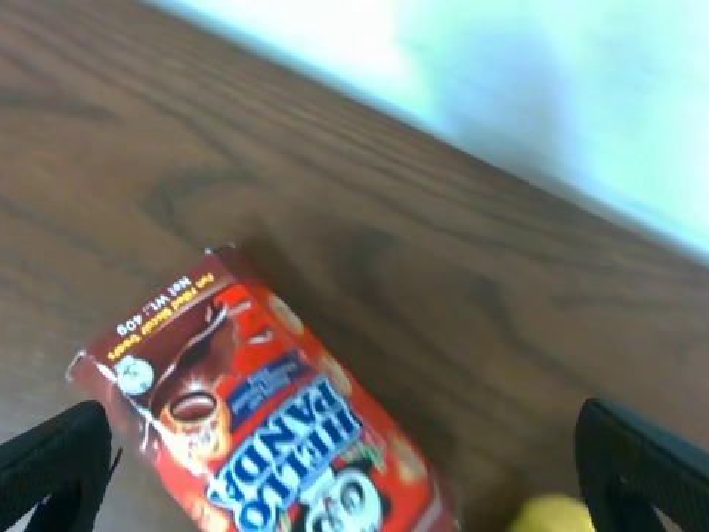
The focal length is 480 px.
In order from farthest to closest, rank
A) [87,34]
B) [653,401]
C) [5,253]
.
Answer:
[653,401] > [87,34] > [5,253]

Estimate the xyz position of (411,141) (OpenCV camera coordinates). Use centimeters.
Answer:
(3.1, -6.7, 25.9)

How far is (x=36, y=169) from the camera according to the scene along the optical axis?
20.8cm

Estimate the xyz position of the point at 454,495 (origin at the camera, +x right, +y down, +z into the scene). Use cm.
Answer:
(4.6, 10.5, 22.1)

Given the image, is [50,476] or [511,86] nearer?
[50,476]

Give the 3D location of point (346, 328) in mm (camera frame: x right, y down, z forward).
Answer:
(-4, 30, 227)

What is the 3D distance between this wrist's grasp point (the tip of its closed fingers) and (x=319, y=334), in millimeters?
129

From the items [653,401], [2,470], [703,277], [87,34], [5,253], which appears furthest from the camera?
[703,277]

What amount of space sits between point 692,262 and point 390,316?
19.0 centimetres

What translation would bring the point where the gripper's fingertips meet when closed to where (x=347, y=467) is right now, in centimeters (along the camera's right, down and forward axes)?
(0.2, 3.8, 7.8)

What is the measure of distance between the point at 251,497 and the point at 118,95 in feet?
0.624

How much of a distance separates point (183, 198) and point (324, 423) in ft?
0.401

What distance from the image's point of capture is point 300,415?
0.173 metres

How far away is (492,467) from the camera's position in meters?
0.229

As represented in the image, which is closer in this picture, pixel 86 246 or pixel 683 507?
pixel 683 507

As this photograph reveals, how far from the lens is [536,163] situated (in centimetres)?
27.1

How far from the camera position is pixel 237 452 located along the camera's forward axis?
164mm

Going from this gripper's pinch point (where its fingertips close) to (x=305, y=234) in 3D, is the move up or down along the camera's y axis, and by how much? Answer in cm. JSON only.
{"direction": "up", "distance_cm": 5.0}

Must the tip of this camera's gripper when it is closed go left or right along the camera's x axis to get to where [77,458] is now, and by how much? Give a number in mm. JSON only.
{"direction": "left", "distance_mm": 46}

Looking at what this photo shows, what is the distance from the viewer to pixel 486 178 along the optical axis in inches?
10.47

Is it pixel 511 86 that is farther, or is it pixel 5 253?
pixel 511 86

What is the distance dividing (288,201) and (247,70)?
0.074 meters

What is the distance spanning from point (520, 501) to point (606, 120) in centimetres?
18.9

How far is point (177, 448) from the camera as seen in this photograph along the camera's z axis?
0.530 ft

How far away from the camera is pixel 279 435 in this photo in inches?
6.65

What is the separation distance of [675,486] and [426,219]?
0.190 metres

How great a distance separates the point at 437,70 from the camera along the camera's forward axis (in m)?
0.243
